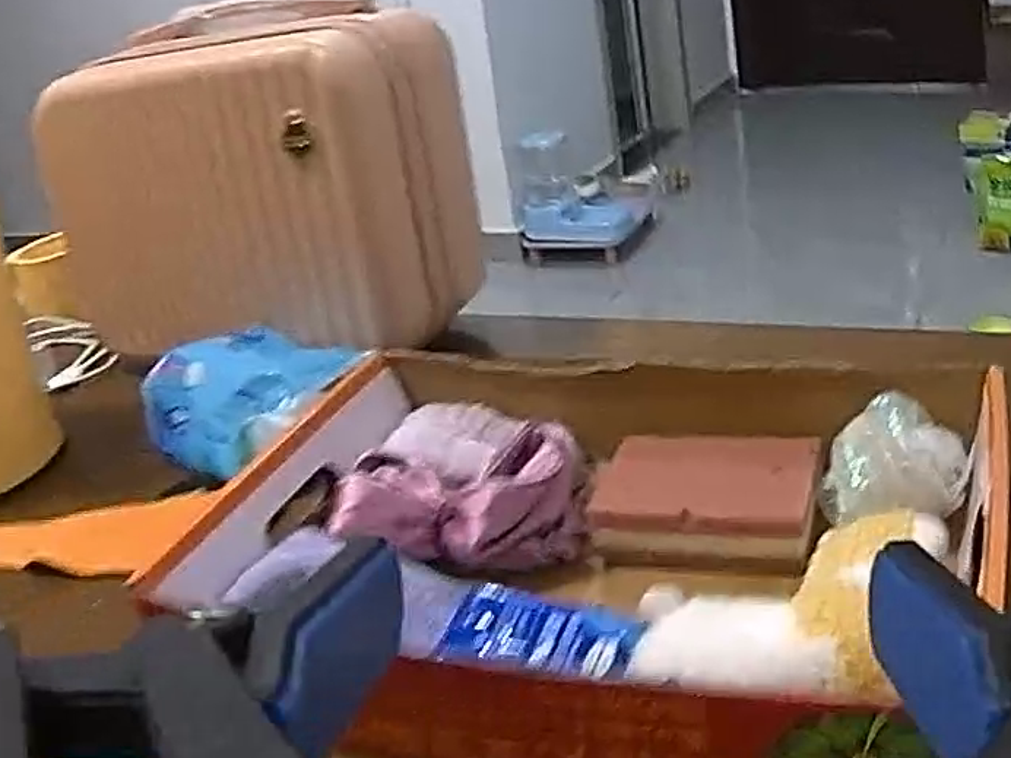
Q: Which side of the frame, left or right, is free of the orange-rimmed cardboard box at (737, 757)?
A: Left.
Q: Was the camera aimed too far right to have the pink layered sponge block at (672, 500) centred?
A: No.
